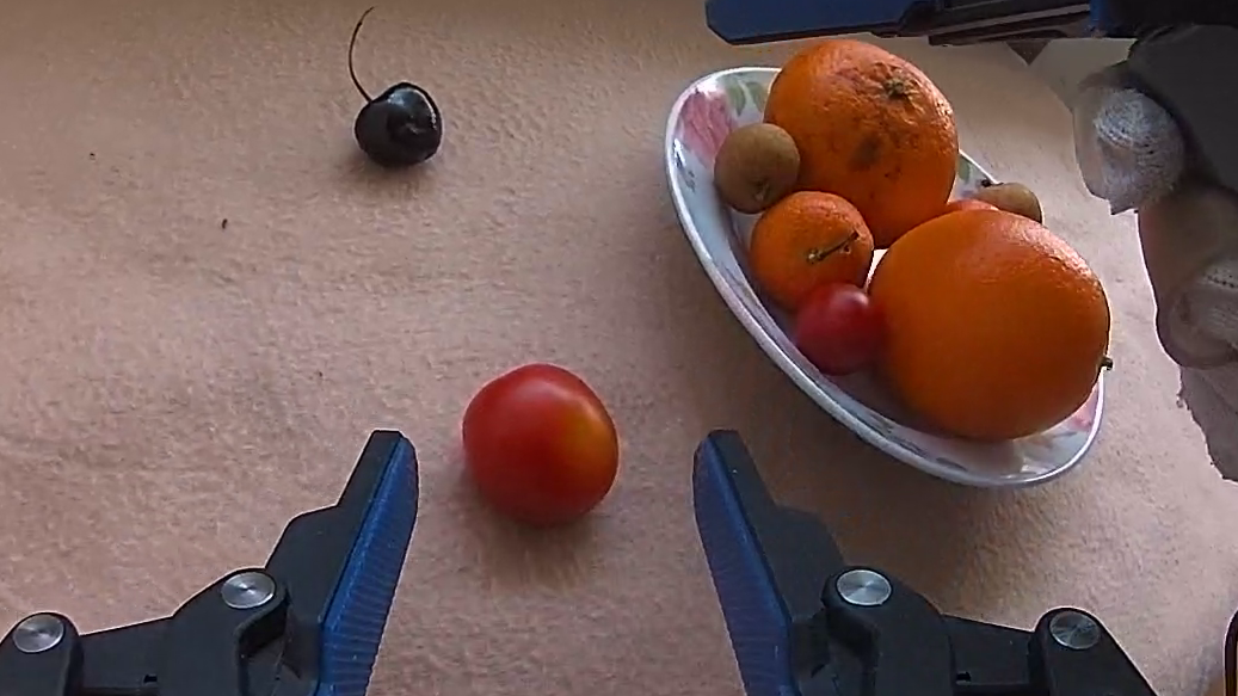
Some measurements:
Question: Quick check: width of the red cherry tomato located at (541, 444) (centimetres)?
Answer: 3.2

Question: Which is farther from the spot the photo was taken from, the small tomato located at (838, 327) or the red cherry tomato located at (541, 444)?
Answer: small tomato

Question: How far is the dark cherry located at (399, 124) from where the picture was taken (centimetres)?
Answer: 20.4

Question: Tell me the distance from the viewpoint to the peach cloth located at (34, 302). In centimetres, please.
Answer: 14.5

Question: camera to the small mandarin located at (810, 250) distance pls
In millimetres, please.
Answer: 199

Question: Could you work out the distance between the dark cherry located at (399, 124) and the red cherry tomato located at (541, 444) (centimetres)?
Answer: 10.6

